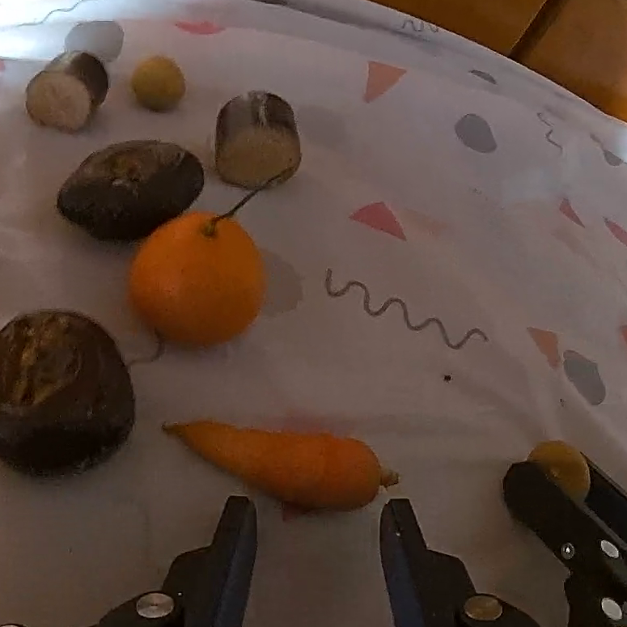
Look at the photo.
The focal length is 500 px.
If the wrist camera were aimed at the orange carrot @ (286, 459), which way should it pan to aim at the small yellow ball @ (157, 84), left or right?
[A] right [B] left
B

If a robot that mixes up left and right were told to grab the one on the left in this view, which of the small yellow ball @ (157, 84) or the orange carrot @ (286, 459) would it grab?
[A] the orange carrot [B] the small yellow ball
A

Which would a lidar pulse from the camera bounce back from sooner: the orange carrot @ (286, 459) or the small yellow ball @ (157, 84)?
[A] the orange carrot [B] the small yellow ball
A

Suppose the photo is turned upside down. Does the small yellow ball @ (157, 84) end up nearer the bottom than the orange carrot @ (286, 459)?
[A] yes [B] no
A

If pixel rows were numbered from the bottom of the photo upward, which of the small yellow ball @ (157, 84) or the orange carrot @ (286, 459) would sit on a higher-numbered row?
[A] the orange carrot [B] the small yellow ball
B

Which statement about distance from the camera is true: the orange carrot @ (286, 459) is nearer or the small yellow ball @ (157, 84) is nearer?
[A] the orange carrot is nearer [B] the small yellow ball is nearer
A

